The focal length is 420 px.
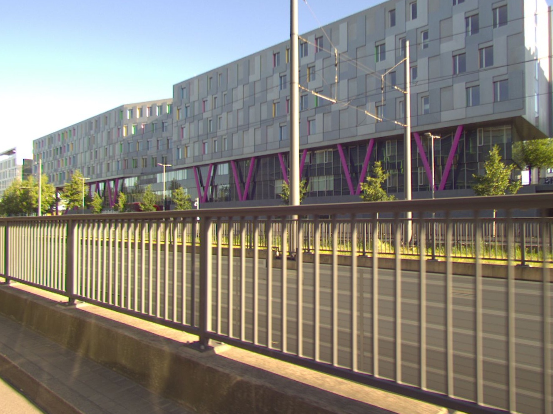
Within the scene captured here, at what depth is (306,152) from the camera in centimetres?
5983

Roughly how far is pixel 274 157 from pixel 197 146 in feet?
63.2

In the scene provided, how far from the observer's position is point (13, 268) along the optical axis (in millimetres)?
6098

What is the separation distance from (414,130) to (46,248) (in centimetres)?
4730

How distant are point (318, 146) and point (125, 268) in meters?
41.1

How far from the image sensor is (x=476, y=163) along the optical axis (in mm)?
45256

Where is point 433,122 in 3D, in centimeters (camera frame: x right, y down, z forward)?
(1754, -920, 4606)

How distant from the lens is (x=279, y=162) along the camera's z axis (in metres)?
62.5

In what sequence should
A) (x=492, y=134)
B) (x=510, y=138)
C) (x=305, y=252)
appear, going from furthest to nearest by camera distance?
(x=492, y=134)
(x=510, y=138)
(x=305, y=252)

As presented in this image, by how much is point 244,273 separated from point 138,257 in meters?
6.95

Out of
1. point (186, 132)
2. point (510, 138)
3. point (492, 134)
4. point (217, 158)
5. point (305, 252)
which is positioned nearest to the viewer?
point (305, 252)

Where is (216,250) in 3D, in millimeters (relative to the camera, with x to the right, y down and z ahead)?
(-2189, 1560, 15290)

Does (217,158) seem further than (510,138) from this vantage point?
Yes

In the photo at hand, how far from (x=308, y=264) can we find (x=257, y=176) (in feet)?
181

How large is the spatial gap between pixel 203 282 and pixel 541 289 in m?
11.0

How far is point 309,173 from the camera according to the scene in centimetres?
5970

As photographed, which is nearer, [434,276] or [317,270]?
[434,276]

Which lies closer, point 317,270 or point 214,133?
point 317,270

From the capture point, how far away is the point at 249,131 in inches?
2624

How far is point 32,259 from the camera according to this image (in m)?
5.61

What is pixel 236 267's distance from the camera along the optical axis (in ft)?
47.4

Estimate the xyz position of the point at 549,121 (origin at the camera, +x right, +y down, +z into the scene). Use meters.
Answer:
(33.92, -10.36, 51.03)

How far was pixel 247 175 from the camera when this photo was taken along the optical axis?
220 feet
